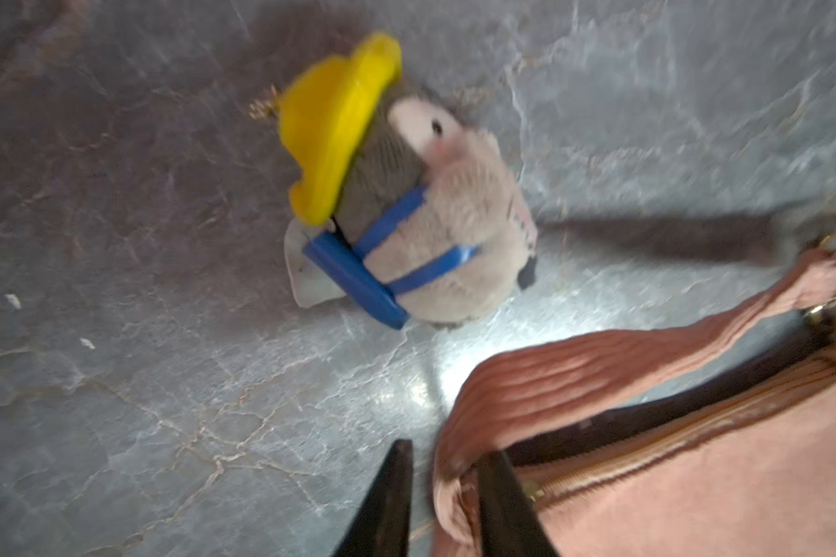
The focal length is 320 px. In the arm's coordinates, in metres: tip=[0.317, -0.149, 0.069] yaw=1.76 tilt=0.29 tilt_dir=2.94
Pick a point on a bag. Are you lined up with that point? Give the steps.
Bag: pixel (767, 474)
Going straight down, the gripper lands at: (431, 362)
Gap right in the picture ~ 0.191 m
Gap up in the picture ~ -0.071 m
Picture right, in the arm's axes = (cos(yaw), sin(yaw)) = (cos(1.76), sin(1.76)) = (-0.188, 0.982)
Picture up, in the arm's axes = (-sin(yaw), cos(yaw)) = (-0.982, -0.188)
Move = gap right * picture right + gap up * picture up = 0.191 * (-0.188, 0.982) + (-0.071) * (-0.982, -0.188) = (0.034, 0.201) m
Goal = tip + move = (0.317, -0.149) + (0.034, 0.201) = (0.351, 0.052) m
Length of the move = sqrt(0.034**2 + 0.201**2) = 0.204 m
Lined up (within 0.02 m)? 0.204 >= 0.02, so no
